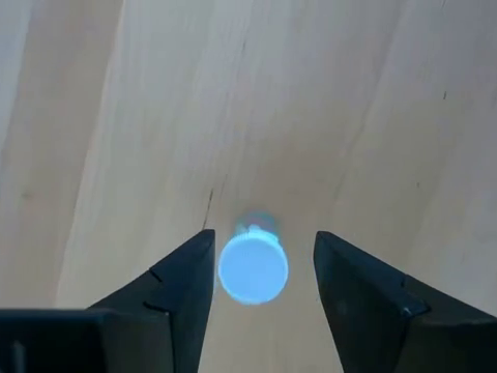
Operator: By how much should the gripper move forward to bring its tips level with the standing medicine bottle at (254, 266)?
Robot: About 0.8cm.
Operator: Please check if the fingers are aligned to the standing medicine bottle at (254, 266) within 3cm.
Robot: Yes.
